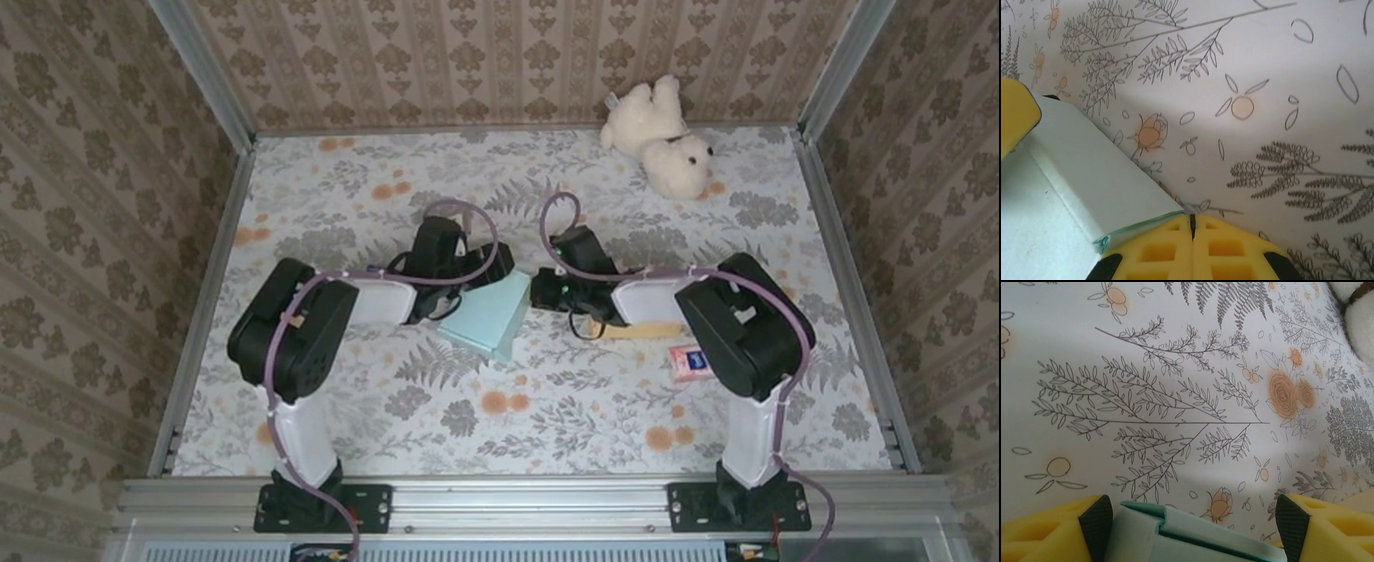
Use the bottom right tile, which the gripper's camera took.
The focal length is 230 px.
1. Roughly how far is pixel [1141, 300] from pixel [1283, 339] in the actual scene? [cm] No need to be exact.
approx. 15 cm
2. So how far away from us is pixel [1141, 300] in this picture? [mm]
approx. 134 mm
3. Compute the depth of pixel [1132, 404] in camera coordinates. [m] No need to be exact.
approx. 0.12 m
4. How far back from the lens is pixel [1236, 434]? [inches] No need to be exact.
approx. 6 in
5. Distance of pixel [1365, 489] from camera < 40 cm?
yep
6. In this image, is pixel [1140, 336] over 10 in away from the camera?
nope
